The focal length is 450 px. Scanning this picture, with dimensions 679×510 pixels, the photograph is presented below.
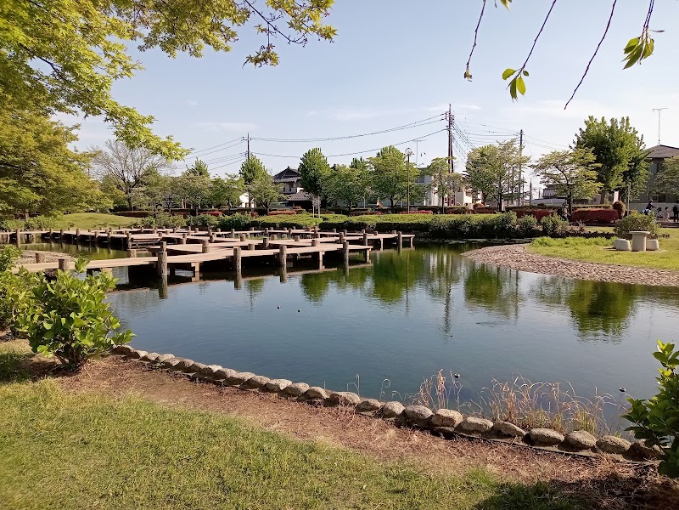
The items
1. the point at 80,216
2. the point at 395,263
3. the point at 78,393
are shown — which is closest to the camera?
the point at 78,393

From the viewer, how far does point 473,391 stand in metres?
7.44

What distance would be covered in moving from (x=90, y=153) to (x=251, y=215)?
957 inches

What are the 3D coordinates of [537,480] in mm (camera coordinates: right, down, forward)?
(1782, 2026, 4043)

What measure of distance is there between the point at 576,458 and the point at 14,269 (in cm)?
1618

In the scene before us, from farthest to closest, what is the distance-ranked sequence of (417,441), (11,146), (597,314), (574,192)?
(574,192) → (11,146) → (597,314) → (417,441)

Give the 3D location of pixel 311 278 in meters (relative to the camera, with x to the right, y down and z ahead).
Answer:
(-1.25, 1.03, 19.80)

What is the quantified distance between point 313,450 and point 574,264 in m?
19.8

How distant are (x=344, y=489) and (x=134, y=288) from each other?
15.3 meters

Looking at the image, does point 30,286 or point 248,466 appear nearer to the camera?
point 248,466

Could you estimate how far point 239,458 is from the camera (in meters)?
4.29

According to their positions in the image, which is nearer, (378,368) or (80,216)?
(378,368)

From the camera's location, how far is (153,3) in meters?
6.92

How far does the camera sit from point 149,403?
5730 millimetres

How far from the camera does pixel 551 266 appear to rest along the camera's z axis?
21.4 metres

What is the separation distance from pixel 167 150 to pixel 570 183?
3939 cm

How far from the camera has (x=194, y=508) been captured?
3533 millimetres

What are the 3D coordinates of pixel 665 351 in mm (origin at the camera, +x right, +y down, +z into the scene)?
(2610, 770, 3596)

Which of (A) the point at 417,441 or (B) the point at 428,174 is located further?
(B) the point at 428,174

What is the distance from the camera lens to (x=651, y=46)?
2.07 metres

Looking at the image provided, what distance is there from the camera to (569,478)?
13.4 feet

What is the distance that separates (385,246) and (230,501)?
98.1 ft

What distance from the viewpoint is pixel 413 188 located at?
186 feet
